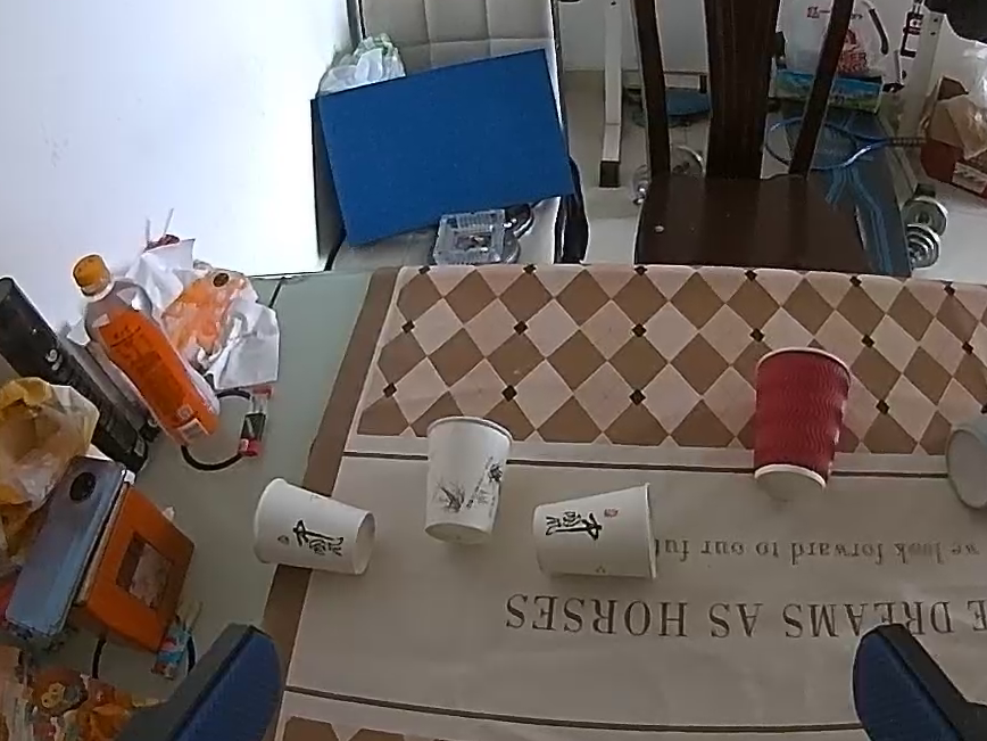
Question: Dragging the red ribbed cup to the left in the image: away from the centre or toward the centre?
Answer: toward the centre

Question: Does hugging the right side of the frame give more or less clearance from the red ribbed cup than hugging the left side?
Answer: less

